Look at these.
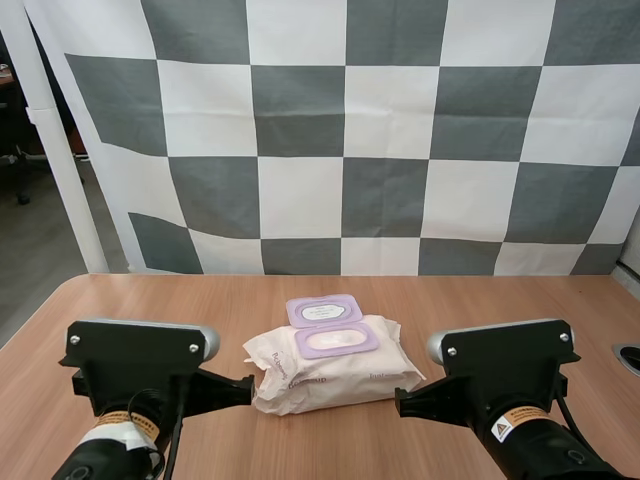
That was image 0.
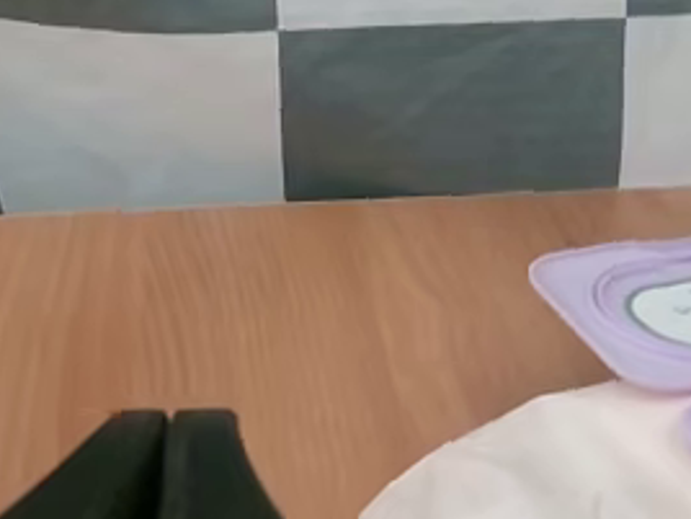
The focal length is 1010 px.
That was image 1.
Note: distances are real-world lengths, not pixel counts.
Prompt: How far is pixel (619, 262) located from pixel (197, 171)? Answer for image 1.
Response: ~22.0 centimeters

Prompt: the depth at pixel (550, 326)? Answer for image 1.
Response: ~37.6 centimeters

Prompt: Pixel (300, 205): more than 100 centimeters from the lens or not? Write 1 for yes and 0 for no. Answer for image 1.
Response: 0

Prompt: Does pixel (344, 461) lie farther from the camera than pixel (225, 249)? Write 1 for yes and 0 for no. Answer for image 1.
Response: 0

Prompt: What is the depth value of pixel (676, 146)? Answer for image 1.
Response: ~47.0 centimeters

